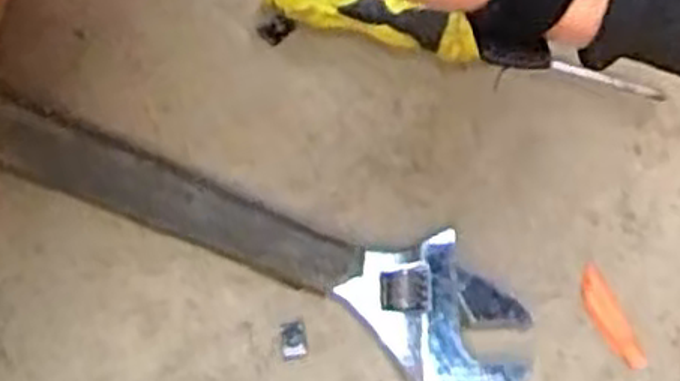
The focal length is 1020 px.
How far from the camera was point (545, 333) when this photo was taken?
0.47 meters

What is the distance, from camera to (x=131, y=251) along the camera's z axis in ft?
1.59

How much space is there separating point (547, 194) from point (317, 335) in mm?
133

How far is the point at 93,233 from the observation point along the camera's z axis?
48.5 centimetres

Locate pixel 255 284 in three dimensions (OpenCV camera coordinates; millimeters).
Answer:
(-39, 44, 474)

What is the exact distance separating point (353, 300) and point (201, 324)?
0.07 meters

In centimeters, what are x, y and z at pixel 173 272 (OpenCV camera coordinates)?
(-7.9, 3.9, 48.1)

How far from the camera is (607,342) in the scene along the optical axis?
1.538 ft

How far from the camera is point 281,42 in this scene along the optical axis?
52.2cm

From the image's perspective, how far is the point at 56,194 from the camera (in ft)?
1.60

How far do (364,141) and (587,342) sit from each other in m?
0.14

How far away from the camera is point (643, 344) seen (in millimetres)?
472

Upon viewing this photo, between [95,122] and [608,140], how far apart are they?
254 mm

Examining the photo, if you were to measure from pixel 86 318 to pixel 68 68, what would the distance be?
4.97 inches

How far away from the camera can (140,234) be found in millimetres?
487

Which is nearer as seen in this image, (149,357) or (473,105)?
(149,357)

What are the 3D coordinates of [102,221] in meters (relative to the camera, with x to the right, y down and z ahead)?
(-0.114, 0.015, 0.487)

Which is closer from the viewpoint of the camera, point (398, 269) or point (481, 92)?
point (398, 269)

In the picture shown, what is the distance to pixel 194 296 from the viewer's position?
0.48 m

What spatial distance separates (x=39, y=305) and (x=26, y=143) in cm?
7.7
